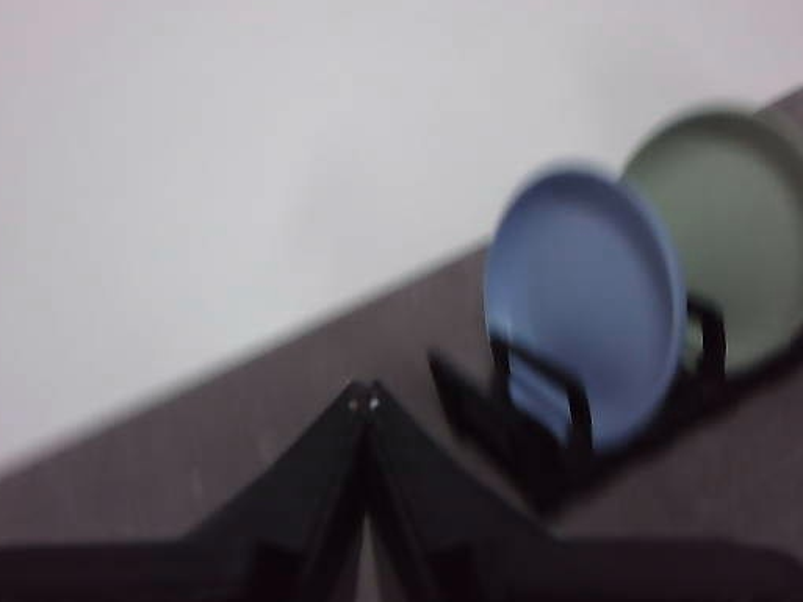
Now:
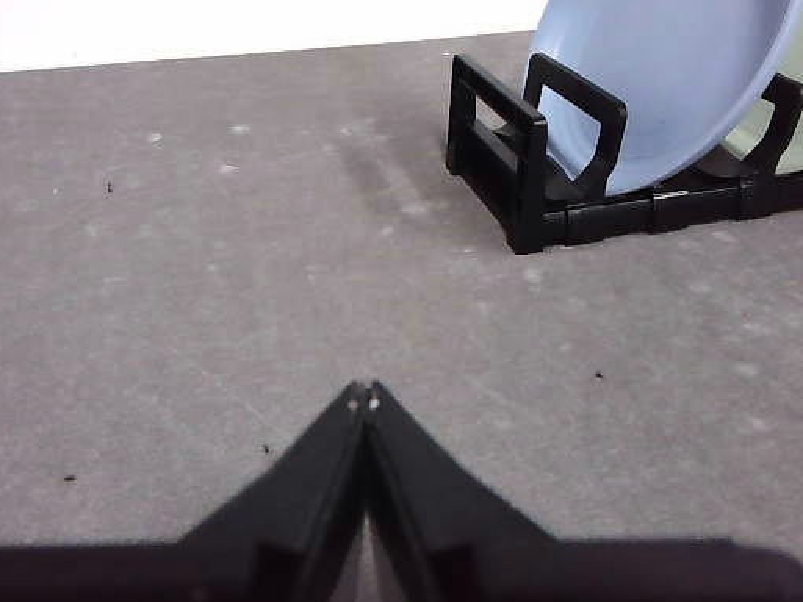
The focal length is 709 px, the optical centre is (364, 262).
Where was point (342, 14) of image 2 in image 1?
[318, 297]
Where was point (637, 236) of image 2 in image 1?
[635, 466]
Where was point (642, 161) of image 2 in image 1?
[614, 408]
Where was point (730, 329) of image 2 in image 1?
hidden
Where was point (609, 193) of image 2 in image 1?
[597, 447]
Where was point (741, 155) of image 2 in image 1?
[691, 362]
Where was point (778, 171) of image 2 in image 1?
[727, 369]
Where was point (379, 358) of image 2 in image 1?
out of view
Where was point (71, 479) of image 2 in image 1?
out of view
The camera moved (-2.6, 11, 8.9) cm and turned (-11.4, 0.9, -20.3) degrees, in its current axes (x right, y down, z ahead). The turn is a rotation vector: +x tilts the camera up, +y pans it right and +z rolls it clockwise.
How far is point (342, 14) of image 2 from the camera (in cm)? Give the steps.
In image 1: (318, 297)
Lens distortion: small
Corrected for the turn = (318, 297) rotated by (11.4, -0.9, 20.3) degrees = (322, 138)
Shift in y = 138 − 14 = 124 px
Pixels from centre = 138 − 262 = -124 px
Depth = (focal length × move down − pixels from centre × move ahead) / shift = (709 × 11 − (-124) × 8.9) / 124 = (7799 − (-1103.6)) / 124 = 8902.6 / 124 = 71.8 cm
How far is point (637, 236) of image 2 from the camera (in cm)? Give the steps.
In image 1: (635, 466)
Lens distortion: small
Corrected for the turn = (635, 466) rotated by (11.4, -0.9, 20.3) degrees = (551, 396)
Shift in y = 396 − 236 = 160 px
Pixels from centre = 396 − 262 = 134 px
Depth = (focal length × move down − pixels from centre × move ahead) / shift = (709 × 11 − 134 × 8.9) / 160 = (7799 − 1192.6) / 160 = 6606.4 / 160 = 41.3 cm
